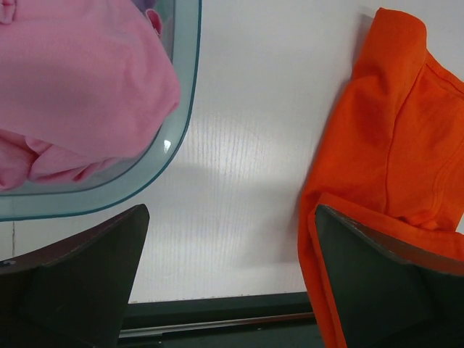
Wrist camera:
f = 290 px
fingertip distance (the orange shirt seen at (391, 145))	23.8 centimetres
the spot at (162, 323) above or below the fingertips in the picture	below
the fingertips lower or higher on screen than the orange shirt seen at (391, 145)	lower
